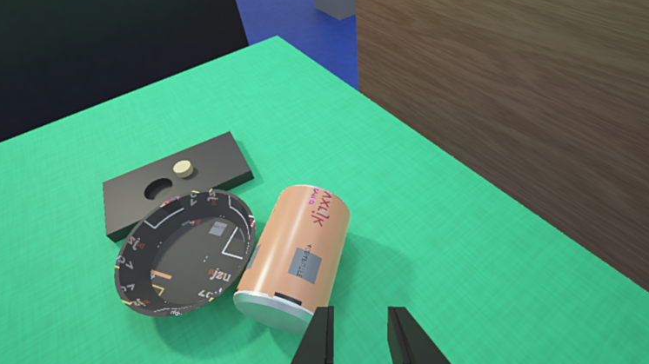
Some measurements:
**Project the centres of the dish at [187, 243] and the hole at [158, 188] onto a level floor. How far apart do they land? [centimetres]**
11

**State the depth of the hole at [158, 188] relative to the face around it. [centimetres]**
1

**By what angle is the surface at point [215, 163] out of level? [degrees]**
0

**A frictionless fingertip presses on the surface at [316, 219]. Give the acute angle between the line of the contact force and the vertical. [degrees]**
25

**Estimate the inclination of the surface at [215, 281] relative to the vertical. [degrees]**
90

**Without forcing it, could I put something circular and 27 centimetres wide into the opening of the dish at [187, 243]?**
No

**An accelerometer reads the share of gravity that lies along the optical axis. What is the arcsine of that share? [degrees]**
51

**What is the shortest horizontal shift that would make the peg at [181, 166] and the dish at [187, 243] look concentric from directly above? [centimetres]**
12

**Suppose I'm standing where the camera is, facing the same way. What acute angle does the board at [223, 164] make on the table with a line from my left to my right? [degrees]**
29

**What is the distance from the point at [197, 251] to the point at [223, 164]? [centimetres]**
11

